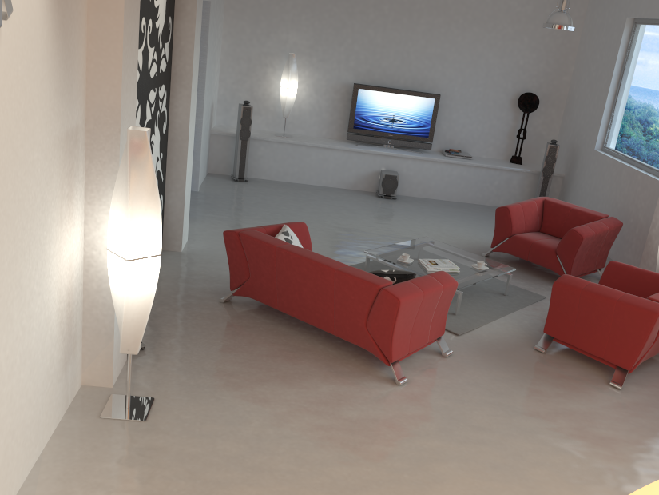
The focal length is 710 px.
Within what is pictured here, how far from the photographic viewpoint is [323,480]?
4052mm

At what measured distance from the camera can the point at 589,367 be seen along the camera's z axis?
5928mm

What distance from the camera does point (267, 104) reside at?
11.2 meters

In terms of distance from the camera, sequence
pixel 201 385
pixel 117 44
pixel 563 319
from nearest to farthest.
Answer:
pixel 117 44 → pixel 201 385 → pixel 563 319

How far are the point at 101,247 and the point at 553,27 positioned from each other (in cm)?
626

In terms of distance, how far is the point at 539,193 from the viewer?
426 inches

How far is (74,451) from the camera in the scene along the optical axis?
13.2 ft

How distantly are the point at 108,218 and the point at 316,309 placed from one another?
1.85 meters

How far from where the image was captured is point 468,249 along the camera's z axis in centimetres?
877

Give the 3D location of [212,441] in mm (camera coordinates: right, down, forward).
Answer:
(-703, 1172, 4279)

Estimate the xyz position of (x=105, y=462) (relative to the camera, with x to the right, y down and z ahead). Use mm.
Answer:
(-1248, 1200, 3971)

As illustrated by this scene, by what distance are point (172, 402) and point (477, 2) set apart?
843 centimetres

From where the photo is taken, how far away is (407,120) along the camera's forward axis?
1108cm

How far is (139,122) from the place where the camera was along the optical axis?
5632mm

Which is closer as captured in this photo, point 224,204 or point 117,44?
point 117,44

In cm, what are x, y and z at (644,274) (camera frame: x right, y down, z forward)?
(286, 25, 637)

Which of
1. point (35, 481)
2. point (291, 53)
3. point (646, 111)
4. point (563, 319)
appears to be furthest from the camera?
point (291, 53)

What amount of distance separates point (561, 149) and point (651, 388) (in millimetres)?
6310

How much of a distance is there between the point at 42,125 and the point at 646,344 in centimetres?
461

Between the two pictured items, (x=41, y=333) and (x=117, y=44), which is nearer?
(x=41, y=333)

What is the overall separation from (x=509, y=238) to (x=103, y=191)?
17.2 feet

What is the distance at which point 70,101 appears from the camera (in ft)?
12.7

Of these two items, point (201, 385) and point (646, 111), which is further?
point (646, 111)
